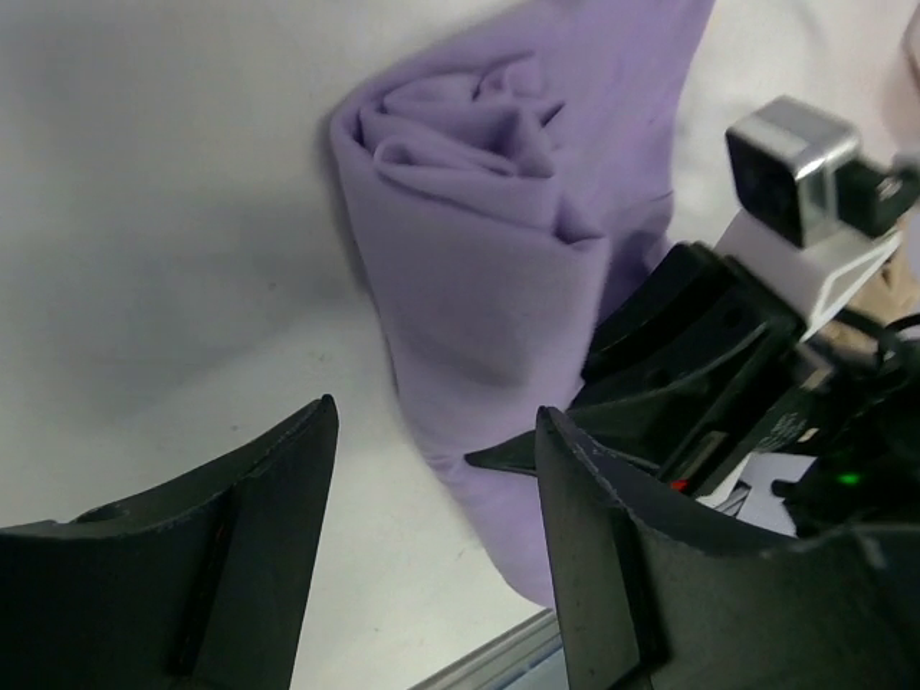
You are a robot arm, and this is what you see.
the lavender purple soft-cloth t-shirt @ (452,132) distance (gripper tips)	8cm.
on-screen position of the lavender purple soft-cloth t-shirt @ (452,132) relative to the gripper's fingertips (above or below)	Above.
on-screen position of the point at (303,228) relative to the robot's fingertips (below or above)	Above.
